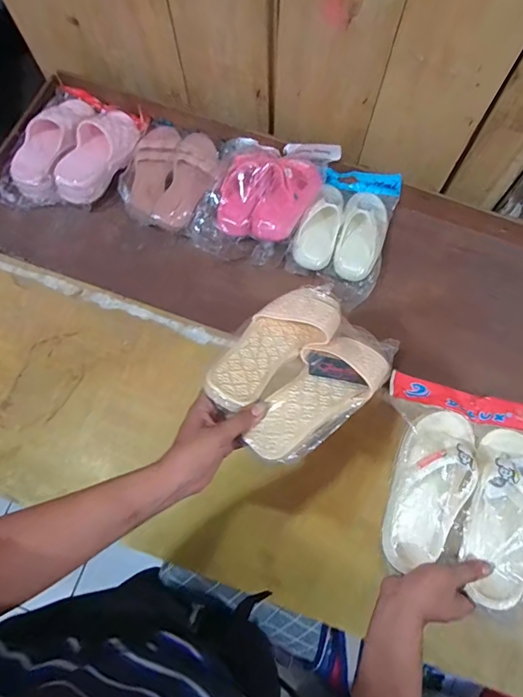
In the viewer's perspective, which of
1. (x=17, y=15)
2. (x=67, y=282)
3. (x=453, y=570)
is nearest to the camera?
(x=453, y=570)

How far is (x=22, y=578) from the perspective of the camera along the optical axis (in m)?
0.39

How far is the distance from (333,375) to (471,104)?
58.0 centimetres

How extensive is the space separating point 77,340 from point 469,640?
835 mm

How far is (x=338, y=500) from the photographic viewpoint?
0.72m

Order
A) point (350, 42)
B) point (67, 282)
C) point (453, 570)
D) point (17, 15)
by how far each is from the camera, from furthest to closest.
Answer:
point (17, 15)
point (67, 282)
point (350, 42)
point (453, 570)

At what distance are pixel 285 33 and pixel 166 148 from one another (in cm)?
31.5

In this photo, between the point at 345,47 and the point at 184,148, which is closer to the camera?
the point at 345,47

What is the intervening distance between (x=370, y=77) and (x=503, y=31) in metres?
0.22

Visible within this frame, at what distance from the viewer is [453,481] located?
0.51 m

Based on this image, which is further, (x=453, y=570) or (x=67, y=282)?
(x=67, y=282)

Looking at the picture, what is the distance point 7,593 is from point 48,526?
2.28 inches

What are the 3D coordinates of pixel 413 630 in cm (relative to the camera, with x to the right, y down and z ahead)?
(15.8, 29.1, 43.6)

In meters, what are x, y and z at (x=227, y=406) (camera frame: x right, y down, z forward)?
(-0.037, 0.065, 0.486)

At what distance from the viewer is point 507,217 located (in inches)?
34.99

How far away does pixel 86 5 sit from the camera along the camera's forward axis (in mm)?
843

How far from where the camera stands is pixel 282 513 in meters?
0.72

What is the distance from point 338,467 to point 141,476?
39.2 cm

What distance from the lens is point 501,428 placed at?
557 mm

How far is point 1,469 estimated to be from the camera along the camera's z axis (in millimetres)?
764

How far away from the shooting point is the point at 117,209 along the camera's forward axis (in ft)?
2.87

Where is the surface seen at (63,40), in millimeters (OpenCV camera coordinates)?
(-415, -649, 922)

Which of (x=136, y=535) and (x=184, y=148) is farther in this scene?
(x=184, y=148)
